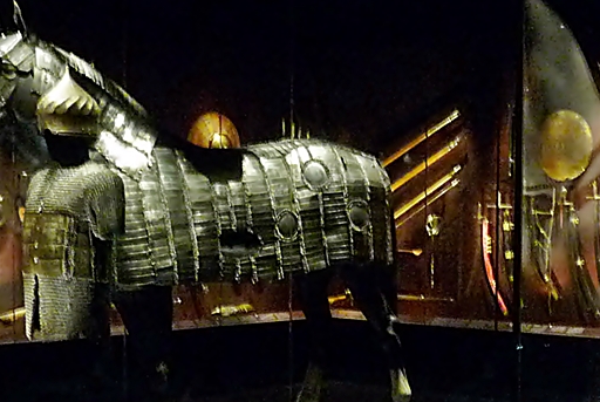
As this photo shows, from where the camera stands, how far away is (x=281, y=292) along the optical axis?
199 inches

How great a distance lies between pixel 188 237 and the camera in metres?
4.86

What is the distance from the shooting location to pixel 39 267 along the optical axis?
453 cm

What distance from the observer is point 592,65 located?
9.63 feet

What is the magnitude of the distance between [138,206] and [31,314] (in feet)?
2.00

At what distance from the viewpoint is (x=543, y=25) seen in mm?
2867

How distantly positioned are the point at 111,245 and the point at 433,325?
4.54 feet

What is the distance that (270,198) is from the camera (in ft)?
16.5

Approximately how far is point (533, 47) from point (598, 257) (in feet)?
2.00

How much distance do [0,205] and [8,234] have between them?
0.12 m

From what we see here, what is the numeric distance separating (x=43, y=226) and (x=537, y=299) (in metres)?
2.26

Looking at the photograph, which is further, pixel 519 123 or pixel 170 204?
pixel 170 204

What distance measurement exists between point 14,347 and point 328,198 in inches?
55.8

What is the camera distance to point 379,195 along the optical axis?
4962 mm

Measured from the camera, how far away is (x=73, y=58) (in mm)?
4692

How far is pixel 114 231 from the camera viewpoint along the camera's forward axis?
4745 millimetres

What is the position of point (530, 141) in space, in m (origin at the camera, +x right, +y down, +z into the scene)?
(0.57, -0.15, 2.86)

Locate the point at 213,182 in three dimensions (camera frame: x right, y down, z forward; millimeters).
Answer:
(-351, -75, 4933)

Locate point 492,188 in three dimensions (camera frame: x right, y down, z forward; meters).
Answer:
(0.81, -0.06, 4.82)
